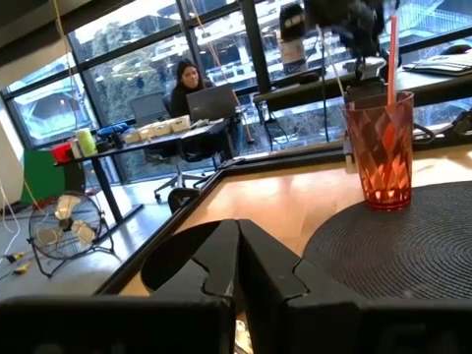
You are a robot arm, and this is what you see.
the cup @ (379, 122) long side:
17.4cm
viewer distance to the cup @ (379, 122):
43.1cm
